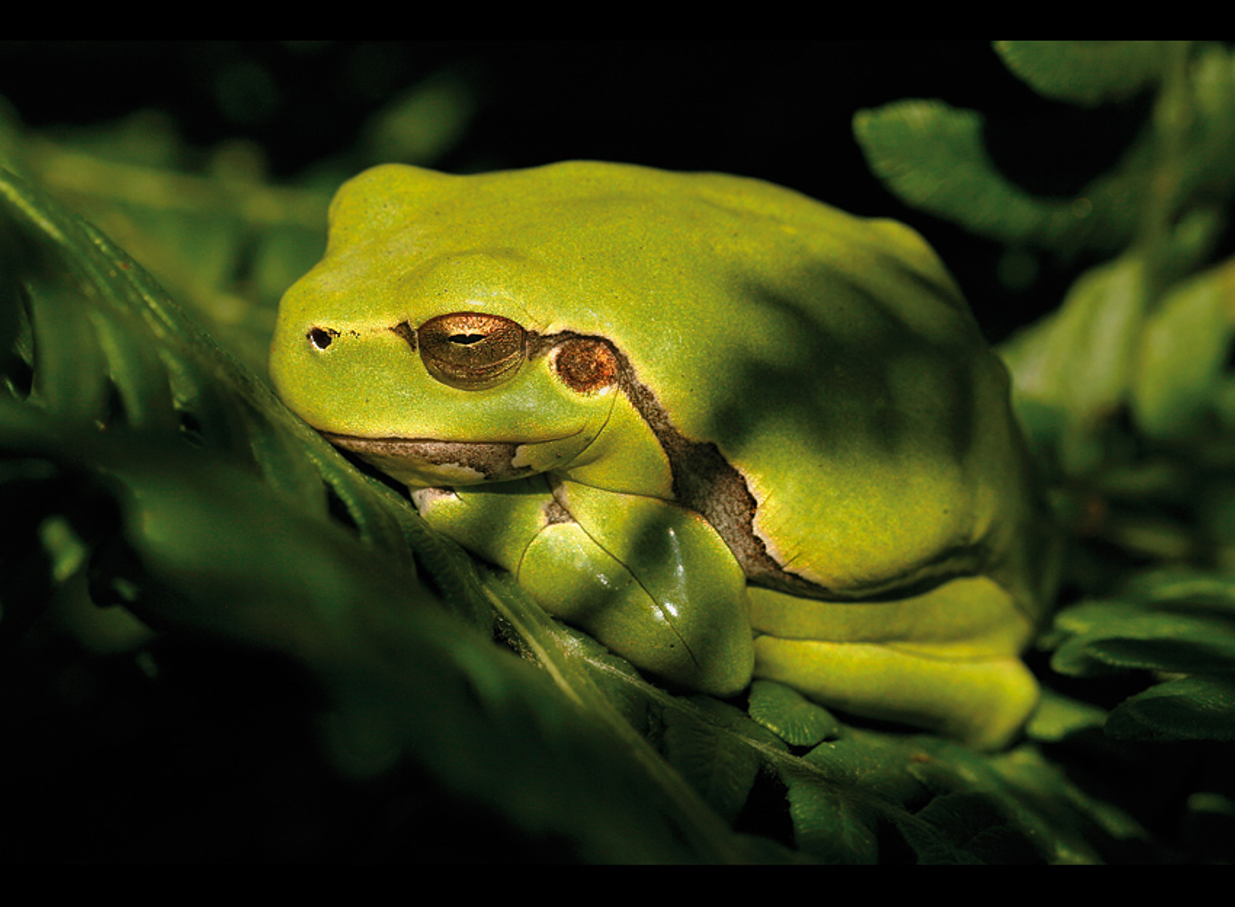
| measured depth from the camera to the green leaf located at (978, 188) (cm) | 7.7 |
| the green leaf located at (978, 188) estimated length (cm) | 1.8 |
